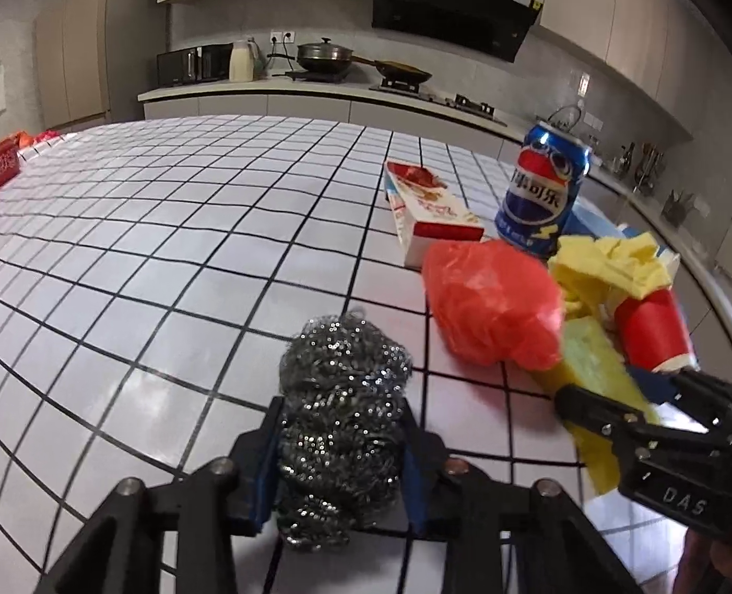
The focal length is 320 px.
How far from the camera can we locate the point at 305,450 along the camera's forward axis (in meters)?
0.084

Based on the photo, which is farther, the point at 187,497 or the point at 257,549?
the point at 257,549

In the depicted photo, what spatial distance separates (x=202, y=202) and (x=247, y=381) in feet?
0.587

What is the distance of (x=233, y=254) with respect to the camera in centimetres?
18.8

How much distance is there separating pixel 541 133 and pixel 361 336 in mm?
220

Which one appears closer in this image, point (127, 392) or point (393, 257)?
point (127, 392)

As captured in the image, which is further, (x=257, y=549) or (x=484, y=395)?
(x=484, y=395)

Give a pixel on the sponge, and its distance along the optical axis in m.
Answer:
[587,355], 0.146 m

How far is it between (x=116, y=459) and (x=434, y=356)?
15.6cm

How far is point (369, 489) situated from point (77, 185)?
17.26 inches

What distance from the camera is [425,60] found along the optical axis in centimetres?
155.8

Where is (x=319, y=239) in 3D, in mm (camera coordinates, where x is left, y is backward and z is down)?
(31, -213, -39)

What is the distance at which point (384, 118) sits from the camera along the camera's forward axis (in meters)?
1.394

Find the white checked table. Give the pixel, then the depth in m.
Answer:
(138, 282), 0.158 m

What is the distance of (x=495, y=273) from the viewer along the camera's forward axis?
0.129 m

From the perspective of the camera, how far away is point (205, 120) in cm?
45.3

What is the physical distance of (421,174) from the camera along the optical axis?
256mm

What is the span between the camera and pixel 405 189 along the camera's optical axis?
0.722ft

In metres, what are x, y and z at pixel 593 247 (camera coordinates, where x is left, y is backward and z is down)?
(-0.170, -0.192, -0.040)
